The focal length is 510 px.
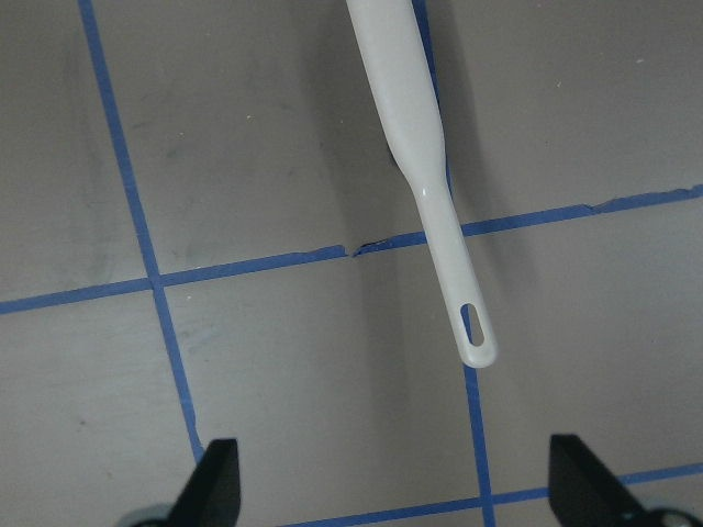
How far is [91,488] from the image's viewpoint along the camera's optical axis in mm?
443

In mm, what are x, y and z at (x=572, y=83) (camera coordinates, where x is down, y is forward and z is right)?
(-129, 372, 157)

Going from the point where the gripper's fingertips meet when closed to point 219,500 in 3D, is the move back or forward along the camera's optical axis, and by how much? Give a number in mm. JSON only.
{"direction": "back", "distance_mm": 36}

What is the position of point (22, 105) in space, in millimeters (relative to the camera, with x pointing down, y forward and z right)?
(-116, 378, -252)

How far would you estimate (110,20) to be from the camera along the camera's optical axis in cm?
36.5

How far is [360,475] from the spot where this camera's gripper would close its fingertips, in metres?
0.31

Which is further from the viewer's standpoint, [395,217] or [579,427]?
[579,427]

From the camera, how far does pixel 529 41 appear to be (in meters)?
0.37

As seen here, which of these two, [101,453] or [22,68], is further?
[101,453]

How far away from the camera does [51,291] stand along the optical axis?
0.41 metres

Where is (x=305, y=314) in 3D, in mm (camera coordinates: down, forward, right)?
(44, 409, -42)

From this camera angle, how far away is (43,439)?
17.09 inches

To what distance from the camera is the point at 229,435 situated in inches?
16.98

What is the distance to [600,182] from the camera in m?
0.39

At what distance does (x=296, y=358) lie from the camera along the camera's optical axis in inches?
16.41

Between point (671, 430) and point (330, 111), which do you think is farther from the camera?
point (671, 430)

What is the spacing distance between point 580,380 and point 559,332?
47mm

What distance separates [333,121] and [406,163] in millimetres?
80

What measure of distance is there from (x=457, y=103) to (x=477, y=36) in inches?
1.89

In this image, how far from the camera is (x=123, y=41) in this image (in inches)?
14.50

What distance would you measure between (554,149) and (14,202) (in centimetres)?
41.6

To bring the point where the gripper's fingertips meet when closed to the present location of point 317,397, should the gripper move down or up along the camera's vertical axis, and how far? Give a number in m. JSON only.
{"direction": "down", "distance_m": 0.055}

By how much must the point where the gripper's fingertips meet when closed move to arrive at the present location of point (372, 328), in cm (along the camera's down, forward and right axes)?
(-0.4, 25.2, 0.1)

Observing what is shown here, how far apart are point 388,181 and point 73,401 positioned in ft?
1.05

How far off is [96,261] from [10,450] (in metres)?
0.19
